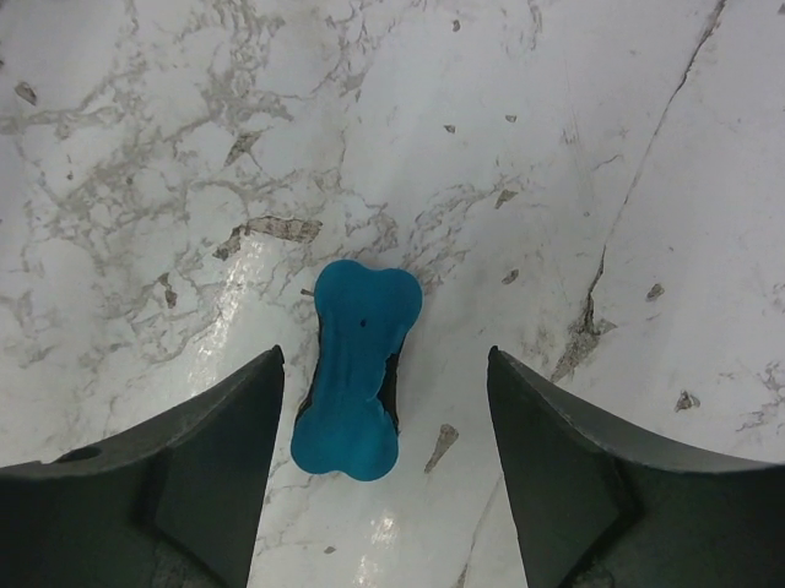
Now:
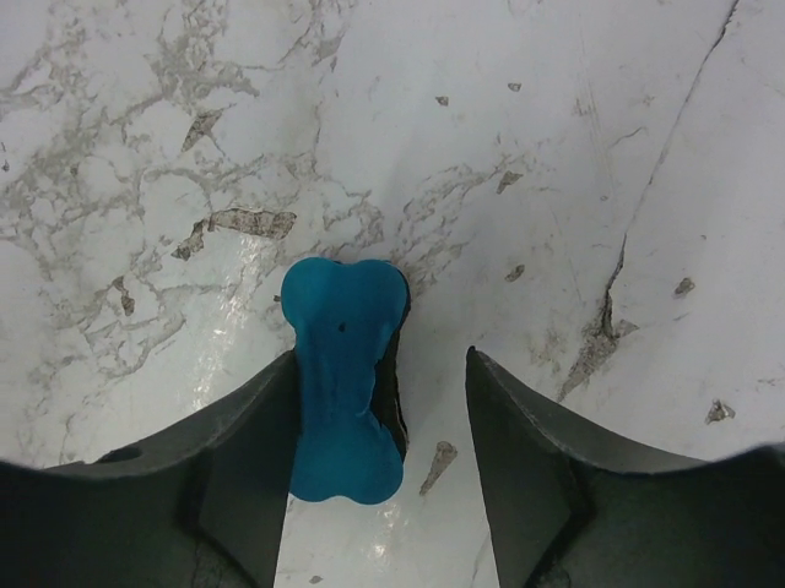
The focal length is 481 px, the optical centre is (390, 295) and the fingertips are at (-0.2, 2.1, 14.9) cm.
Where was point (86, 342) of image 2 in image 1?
[132, 331]
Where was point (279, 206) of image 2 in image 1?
[307, 215]
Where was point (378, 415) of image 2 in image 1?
[383, 402]
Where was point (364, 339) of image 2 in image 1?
[381, 335]
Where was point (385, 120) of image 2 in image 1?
[401, 144]
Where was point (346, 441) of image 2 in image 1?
[352, 423]
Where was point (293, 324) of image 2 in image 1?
[322, 317]
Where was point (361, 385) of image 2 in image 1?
[373, 374]
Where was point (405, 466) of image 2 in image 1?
[400, 447]
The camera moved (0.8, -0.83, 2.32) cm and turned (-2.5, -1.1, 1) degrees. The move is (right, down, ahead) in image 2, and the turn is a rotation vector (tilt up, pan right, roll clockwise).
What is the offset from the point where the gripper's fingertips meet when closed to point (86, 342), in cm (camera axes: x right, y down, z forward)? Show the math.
Same point in image 1: (132, 331)
Lens distortion: small
Without the rotation = (132, 331) rotated by (2.5, 1.1, -1) degrees = (145, 314)
Disparity in x = 145 − 86 = 59 px
Pixels from centre = 145 − 390 = -245 px
Depth = (focal length × move right − pixels from centre × move ahead) ÷ disparity = (481 × 0.8 − (-245) × 2.32) ÷ 59 = (384.8 − (-568.4)) ÷ 59 = 953.2 ÷ 59 = 16.2 cm
Right of the camera ≈ -10.4 cm
Down from the camera ≈ 1.6 cm
Offset = (right, down, depth) − fingertips = (-10.4, 1.6, 16.2) − (-0.2, 2.1, 14.9) = (-10.2, -0.5, 1.3) cm
Would closing now pinch that exact spot? no
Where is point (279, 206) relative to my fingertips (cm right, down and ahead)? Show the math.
Same point in image 1: (307, 215)
Lens distortion: small
Without the rotation = (307, 215) rotated by (2.5, 1.1, -1) degrees = (314, 195)
Disparity in x = 314 − 279 = 35 px
Pixels from centre = 314 − 390 = -76 px
Depth = (focal length × move right − pixels from centre × move ahead) ÷ disparity = (481 × 0.8 − (-76) × 2.32) ÷ 35 = (384.8 − (-176.32)) ÷ 35 = 561.12 ÷ 35 = 16.0 cm
Right of the camera = (x − centre x) × depth ÷ focal length = (279 − 390) × 16.0 ÷ 481 = -3.7 cm
Down from the camera = (y − centre y) × depth ÷ focal length = (206 − 295) × 16.0 ÷ 481 = -3.0 cm
Offset = (right, down, depth) − fingertips = (-3.7, -3.0, 16.0) − (-0.2, 2.1, 14.9) = (-3.5, -5.1, 1.1) cm
Would closing now pinch that exact spot? no
